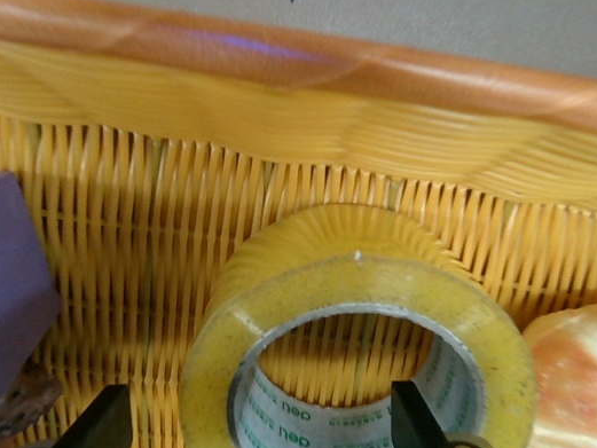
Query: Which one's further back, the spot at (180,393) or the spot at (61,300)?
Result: The spot at (61,300)
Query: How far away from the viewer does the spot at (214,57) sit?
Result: 92 mm
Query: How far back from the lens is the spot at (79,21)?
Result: 88 mm
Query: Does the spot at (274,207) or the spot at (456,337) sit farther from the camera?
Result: The spot at (274,207)
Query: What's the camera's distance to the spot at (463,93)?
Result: 100 mm
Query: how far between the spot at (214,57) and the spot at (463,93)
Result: 55 mm
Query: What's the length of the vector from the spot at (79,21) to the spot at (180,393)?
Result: 110 mm
